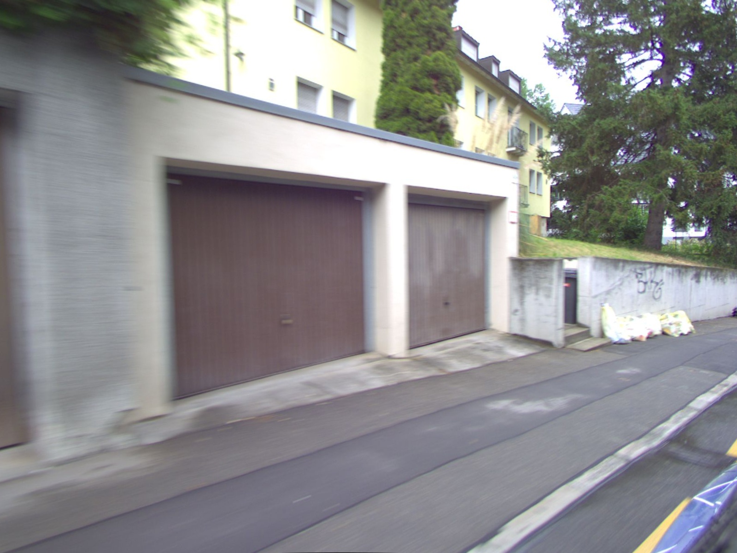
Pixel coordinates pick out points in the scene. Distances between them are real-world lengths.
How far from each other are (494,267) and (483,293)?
0.54m

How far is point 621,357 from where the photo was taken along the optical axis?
7.54 metres

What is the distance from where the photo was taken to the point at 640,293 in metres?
10.5

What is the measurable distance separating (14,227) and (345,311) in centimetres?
369

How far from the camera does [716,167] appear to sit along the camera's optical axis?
59.0 ft

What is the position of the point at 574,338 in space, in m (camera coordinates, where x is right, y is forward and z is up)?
(3.66, 8.41, -1.07)

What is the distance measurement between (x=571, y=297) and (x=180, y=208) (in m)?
7.79

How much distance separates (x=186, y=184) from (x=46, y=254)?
1.63 meters

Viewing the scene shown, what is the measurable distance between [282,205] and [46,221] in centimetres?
254

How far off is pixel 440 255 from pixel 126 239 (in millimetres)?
4850

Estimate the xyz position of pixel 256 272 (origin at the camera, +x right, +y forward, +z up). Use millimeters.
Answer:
(-1229, 4945, 45)

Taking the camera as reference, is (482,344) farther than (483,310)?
No

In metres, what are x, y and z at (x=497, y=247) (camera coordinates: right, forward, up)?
(2.34, 8.49, 0.51)

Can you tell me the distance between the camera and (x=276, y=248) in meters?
5.12

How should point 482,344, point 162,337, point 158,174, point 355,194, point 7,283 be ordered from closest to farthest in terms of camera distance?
point 7,283 < point 158,174 < point 162,337 < point 355,194 < point 482,344

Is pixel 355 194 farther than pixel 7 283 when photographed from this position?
Yes

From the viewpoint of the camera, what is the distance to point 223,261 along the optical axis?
4.67 meters

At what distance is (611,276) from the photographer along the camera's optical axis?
947cm

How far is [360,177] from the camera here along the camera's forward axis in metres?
5.66

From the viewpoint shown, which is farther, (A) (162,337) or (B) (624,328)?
(B) (624,328)

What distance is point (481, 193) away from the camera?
789cm

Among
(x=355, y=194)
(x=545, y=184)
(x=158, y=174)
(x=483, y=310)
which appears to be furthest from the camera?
(x=545, y=184)

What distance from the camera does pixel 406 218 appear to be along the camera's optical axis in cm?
673
